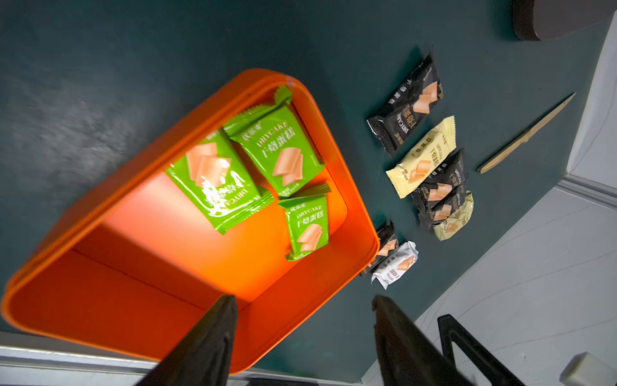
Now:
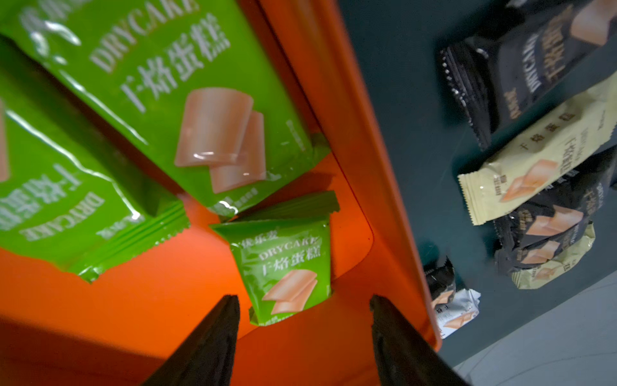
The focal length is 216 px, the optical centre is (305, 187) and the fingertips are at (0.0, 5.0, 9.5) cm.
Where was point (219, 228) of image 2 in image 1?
[281, 203]
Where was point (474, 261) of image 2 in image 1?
[407, 222]
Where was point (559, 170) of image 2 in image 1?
[434, 164]
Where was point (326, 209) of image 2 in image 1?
[325, 191]
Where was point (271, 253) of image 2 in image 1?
[301, 214]
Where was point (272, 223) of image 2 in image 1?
[303, 199]
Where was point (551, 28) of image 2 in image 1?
[405, 111]
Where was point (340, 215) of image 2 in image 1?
[331, 194]
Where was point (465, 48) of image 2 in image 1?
[374, 119]
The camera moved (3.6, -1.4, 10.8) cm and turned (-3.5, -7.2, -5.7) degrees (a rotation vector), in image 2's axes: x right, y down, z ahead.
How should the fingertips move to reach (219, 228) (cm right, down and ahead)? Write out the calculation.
In image 1: (281, 203)
Lens distortion: small
With the camera's turn undone = (281, 203) rotated by (3.5, 7.2, 5.7) degrees = (307, 189)
Shift in x = 307 - 219 = 88 px
Pixels from centre = 307 - 305 = 2 px
Depth = (focal length * move right - pixels from centre * move ahead) / shift = (216 * 3.6 - 2 * 10.8) / 88 = (777.6 - 21.6) / 88 = 756 / 88 = 8.6 cm
Right of the camera = (x - centre x) * depth / focal length = (219 - 305) * 8.6 / 216 = -3.4 cm
Down from the camera = (y - centre y) * depth / focal length = (228 - 187) * 8.6 / 216 = 1.6 cm
From the fingertips = (right, down, depth) - fingertips = (-3.4, 1.6, 8.6) - (0.0, 5.0, 9.5) = (-3.4, -3.4, -0.9) cm
Is that point where the fingertips would close? no
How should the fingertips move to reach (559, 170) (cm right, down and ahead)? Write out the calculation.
In image 1: (434, 164)
Lens distortion: small
With the camera's turn undone = (434, 164) rotated by (3.5, 7.2, 5.7) degrees = (478, 164)
Shift in x = 478 - 559 = -81 px
Pixels from centre = 478 - 305 = 173 px
Depth = (focal length * move right - pixels from centre * move ahead) / shift = (216 * 3.6 - 173 * 10.8) / (-81) = (777.6 - 1868.4) / (-81) = -1090.8 / (-81) = 13.5 cm
Right of the camera = (x - centre x) * depth / focal length = (559 - 305) * 13.5 / 216 = 15.9 cm
Down from the camera = (y - centre y) * depth / focal length = (170 - 187) * 13.5 / 216 = -1.1 cm
From the fingertips = (right, down, depth) - fingertips = (15.9, -1.1, 13.5) - (0.0, 5.0, 9.5) = (15.9, -6.1, 4.0) cm
Is that point where the fingertips would close? no
